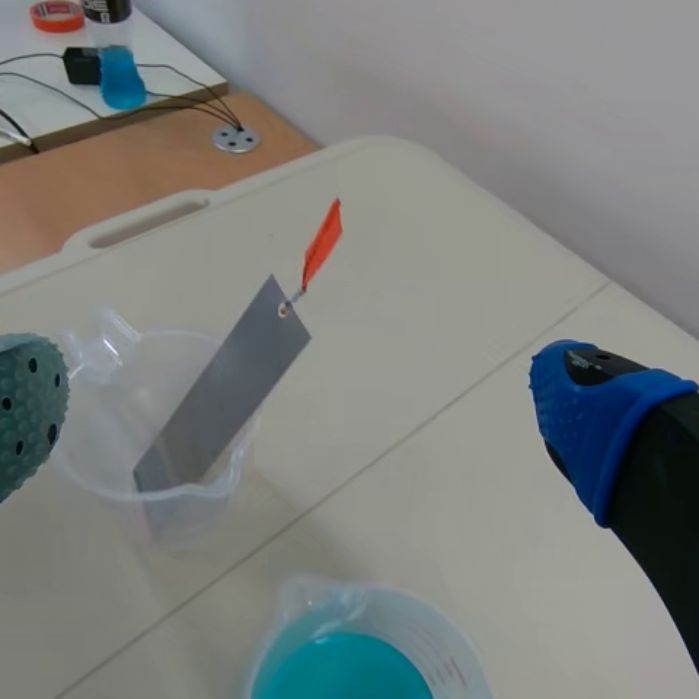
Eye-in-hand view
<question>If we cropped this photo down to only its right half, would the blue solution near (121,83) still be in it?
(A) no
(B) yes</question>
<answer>A</answer>
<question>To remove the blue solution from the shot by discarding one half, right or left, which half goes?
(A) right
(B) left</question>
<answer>B</answer>
